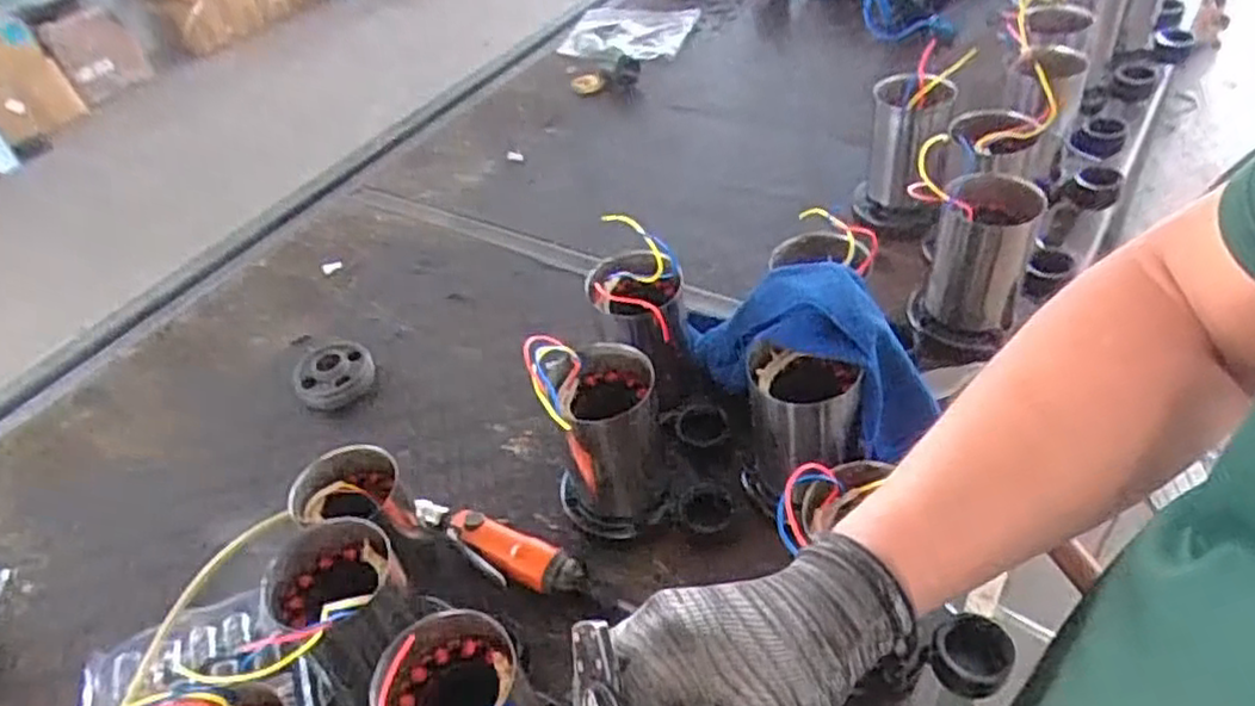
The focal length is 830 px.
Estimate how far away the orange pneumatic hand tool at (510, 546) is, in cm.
77.7
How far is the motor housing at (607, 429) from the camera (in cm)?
76.8
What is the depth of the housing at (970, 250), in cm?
85.6
